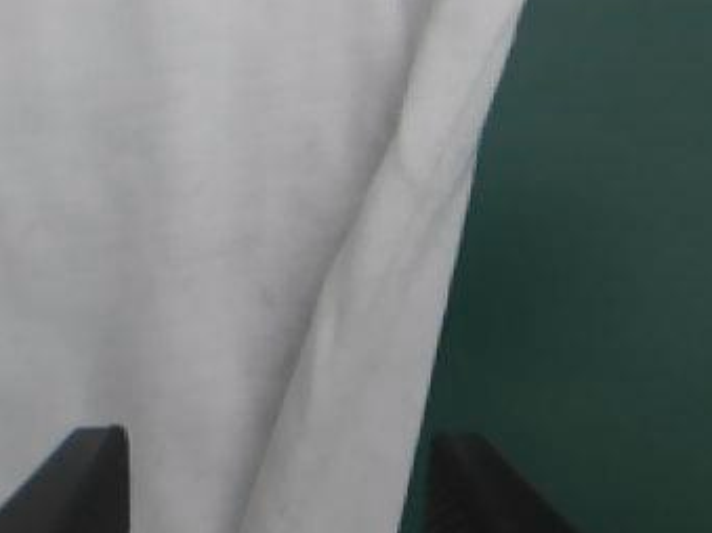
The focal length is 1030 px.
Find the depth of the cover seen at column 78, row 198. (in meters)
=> 0.180 meters
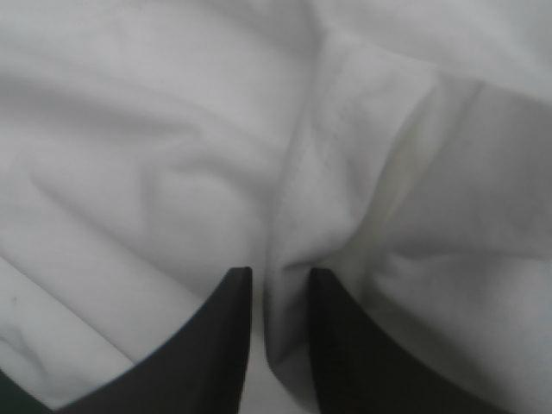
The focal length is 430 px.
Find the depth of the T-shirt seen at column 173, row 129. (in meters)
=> 0.146 meters
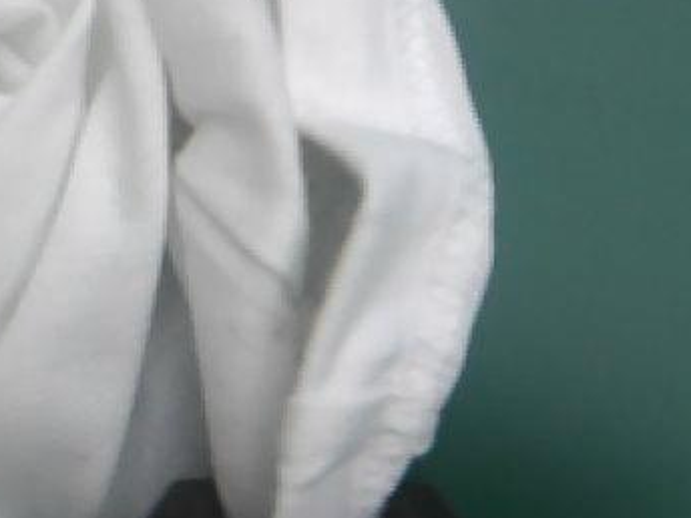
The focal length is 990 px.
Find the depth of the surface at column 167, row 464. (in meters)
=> 0.118 meters
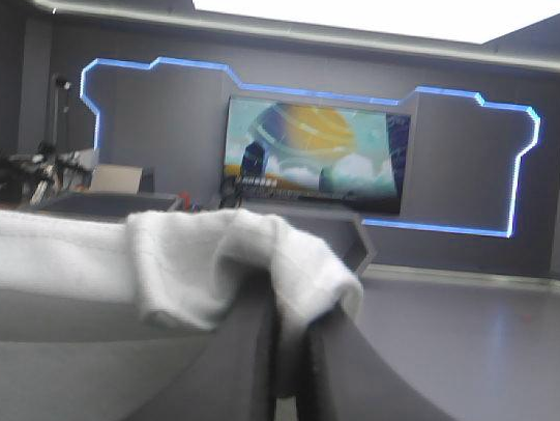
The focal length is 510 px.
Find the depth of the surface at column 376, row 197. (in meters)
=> 5.089 meters
